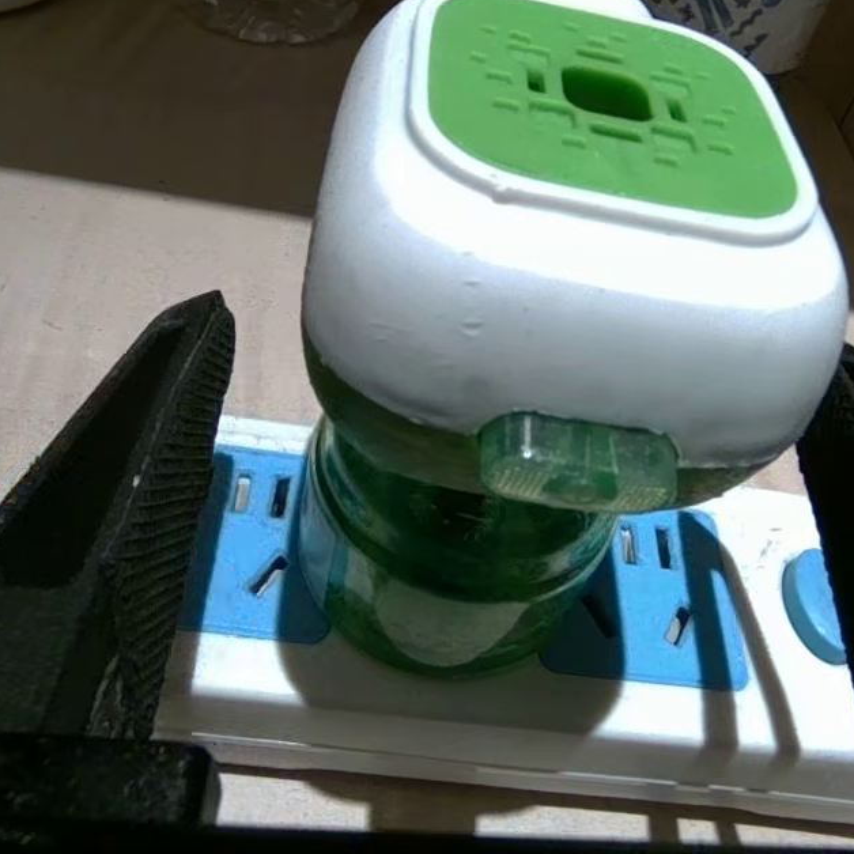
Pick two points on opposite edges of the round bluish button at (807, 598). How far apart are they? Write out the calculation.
True size ≈ 1.7 cm
Endpoints: (798, 556), (821, 659)
Size in pixels = √((821 - 798)² + (659 - 556)²) = 106 px
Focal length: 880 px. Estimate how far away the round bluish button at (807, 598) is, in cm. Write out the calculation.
Distance = focal length · true size / size in pixels = 880 · 1.7 / 106 = 14.1 cm
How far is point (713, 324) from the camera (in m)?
0.069
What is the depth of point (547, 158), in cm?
7.2
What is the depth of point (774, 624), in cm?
14.2
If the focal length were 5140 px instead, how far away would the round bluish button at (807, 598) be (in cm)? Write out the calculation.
Distance = focal length · true size / size in pixels = 5140 · 1.7 / 106 = 82.4 cm
